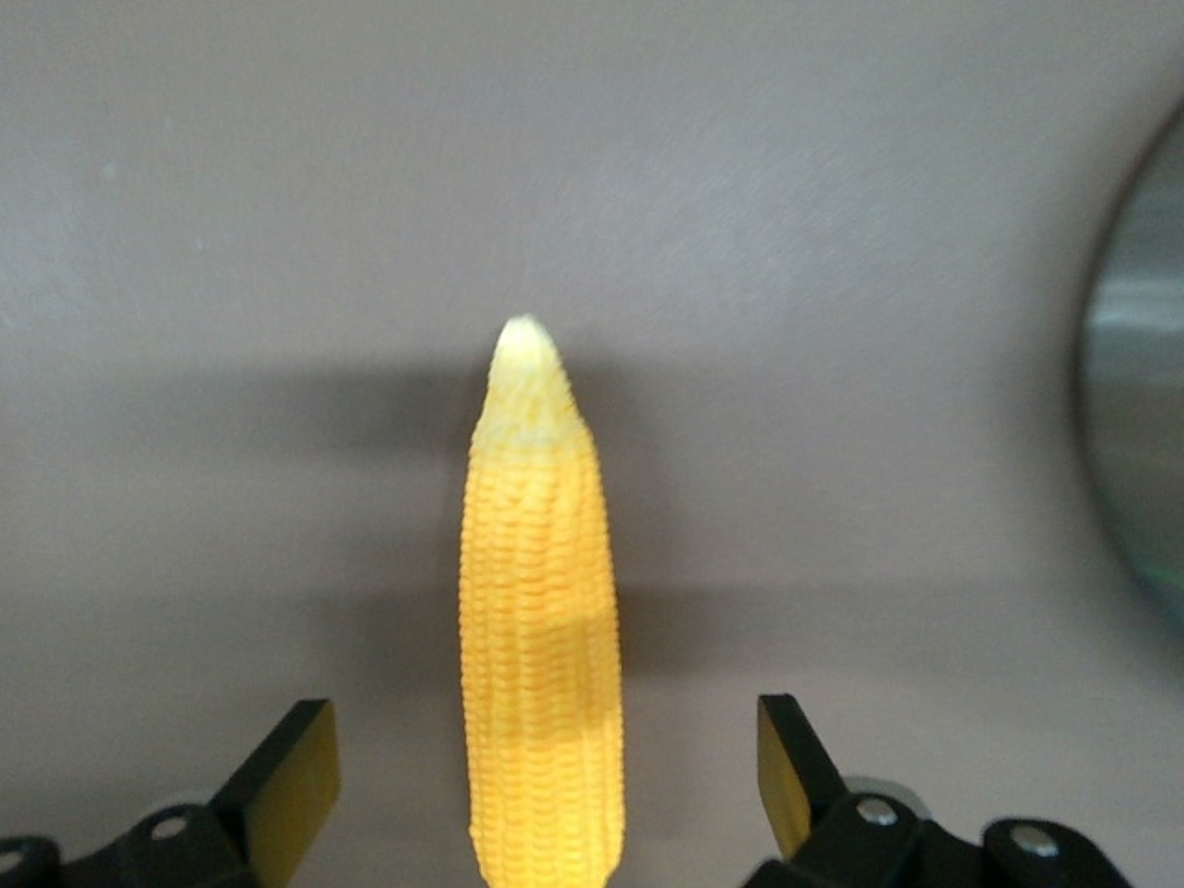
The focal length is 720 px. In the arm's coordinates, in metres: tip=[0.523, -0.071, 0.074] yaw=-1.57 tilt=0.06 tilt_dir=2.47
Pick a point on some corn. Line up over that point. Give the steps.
Corn: pixel (541, 652)
Where the gripper would land: (560, 646)
Offset right in the picture ≈ -0.005 m
Offset up in the picture ≈ -0.001 m
Picture right, in the arm's axes = (cos(yaw), sin(yaw)) = (cos(-1.57), sin(-1.57)) = (0.001, -1.000)
Picture up, in the arm's axes = (-sin(yaw), cos(yaw)) = (1.000, 0.001)
Move = offset right × picture right + offset up × picture up = -0.005 × (0.001, -1.000) + (-0.001) × (1.000, 0.001) = (-0.001, 0.005) m
Goal = tip + move = (0.523, -0.071) + (-0.001, 0.005) = (0.522, -0.066) m
Distance to move = √((-0.001)² + 0.005²) = 0.005 m
Lined up before the move (within 0.02 m)? 0.005 < 0.02, so yes
